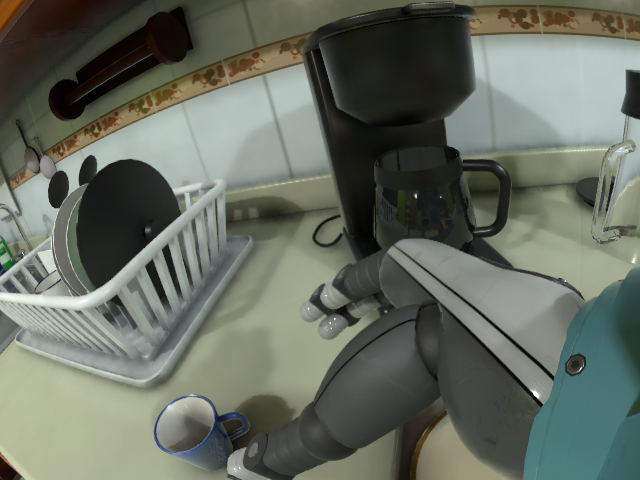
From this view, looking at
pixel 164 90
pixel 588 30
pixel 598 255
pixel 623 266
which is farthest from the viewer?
pixel 164 90

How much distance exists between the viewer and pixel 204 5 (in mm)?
507

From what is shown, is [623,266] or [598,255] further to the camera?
[598,255]

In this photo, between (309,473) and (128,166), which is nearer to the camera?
(309,473)

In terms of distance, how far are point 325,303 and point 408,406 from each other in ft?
0.359

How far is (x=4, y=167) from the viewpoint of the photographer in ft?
2.849

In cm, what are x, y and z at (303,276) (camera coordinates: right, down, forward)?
(-2.4, 5.3, 48.0)

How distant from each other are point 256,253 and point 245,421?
1.180 feet

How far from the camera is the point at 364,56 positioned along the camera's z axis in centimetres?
24.7

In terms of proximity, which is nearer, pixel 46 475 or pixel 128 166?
pixel 46 475

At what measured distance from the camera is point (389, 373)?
7.8 centimetres

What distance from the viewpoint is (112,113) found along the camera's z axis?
26.27 inches

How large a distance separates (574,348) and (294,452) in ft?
0.289

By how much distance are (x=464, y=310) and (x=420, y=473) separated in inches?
7.63

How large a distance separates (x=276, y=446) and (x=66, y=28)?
2.624 feet

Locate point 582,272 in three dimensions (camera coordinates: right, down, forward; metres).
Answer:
(0.331, 0.041, 0.326)

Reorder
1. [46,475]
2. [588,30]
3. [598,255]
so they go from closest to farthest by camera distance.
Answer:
[46,475] → [598,255] → [588,30]

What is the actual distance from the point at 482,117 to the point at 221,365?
0.573 metres

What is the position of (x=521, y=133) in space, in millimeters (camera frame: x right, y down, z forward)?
(374, -198, 516)

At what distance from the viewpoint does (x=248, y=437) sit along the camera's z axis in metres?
0.264

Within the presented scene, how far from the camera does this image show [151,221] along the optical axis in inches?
16.64

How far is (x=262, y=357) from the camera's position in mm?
355

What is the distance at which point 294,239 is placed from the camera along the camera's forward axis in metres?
0.589
